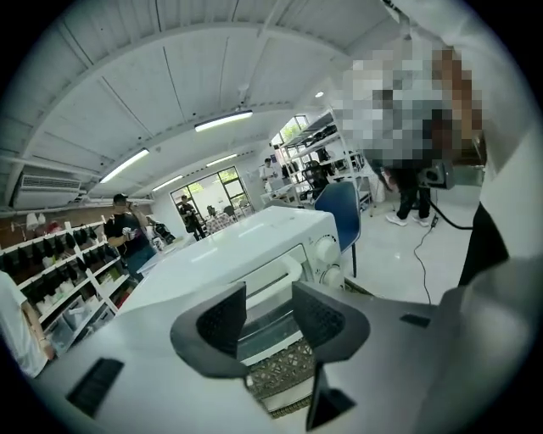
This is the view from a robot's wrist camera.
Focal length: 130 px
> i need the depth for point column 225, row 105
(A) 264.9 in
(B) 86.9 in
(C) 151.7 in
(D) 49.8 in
(B) 86.9 in
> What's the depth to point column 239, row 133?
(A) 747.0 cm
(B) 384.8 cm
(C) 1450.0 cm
(B) 384.8 cm
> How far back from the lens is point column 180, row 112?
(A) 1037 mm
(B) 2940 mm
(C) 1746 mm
(C) 1746 mm
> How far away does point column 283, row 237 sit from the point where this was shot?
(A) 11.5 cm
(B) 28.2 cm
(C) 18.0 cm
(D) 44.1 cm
(C) 18.0 cm
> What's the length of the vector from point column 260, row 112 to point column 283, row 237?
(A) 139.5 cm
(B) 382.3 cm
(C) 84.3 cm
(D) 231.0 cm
(B) 382.3 cm
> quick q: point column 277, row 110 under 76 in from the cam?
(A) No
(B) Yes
(A) No
